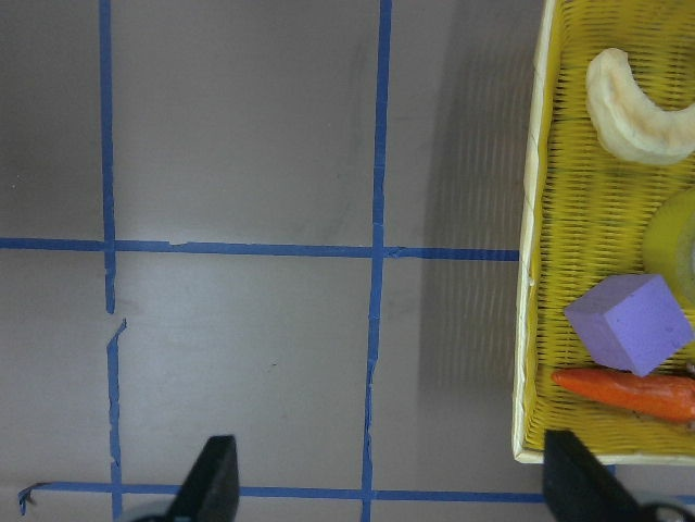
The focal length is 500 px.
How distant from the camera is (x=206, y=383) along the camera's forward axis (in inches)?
18.76

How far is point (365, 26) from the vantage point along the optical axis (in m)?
0.435

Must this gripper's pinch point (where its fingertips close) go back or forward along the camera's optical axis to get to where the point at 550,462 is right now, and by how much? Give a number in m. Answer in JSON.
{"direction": "back", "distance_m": 0.020}

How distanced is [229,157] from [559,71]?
0.297 meters

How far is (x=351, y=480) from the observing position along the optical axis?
0.489 metres

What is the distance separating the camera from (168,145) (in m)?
0.448

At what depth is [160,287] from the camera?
465 millimetres

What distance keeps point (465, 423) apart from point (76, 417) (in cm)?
37.2

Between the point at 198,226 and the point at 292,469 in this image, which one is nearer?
the point at 198,226

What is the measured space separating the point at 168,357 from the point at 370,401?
19.5cm

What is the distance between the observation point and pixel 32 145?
1.470ft

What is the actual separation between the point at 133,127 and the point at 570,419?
467mm

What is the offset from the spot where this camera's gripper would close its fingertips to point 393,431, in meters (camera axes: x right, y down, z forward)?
(0.031, 0.103, 0.322)

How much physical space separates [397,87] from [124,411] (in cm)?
39.4

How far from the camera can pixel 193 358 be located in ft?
1.553

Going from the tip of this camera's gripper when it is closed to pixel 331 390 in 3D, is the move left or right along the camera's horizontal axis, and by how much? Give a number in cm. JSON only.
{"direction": "left", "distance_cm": 2.8}

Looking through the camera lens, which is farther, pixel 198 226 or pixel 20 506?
pixel 20 506

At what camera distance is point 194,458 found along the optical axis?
19.16 inches

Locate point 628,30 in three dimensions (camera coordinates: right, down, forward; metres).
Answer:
(0.237, -0.196, 0.425)

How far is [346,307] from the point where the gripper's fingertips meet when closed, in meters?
0.307

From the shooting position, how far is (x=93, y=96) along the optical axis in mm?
442

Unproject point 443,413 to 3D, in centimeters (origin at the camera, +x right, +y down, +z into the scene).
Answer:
(9.0, 14.4, 48.0)

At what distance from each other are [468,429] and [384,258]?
0.184 m

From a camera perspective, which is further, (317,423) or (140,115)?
(317,423)

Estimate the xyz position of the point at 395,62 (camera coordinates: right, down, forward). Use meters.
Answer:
(0.041, -0.174, 0.438)
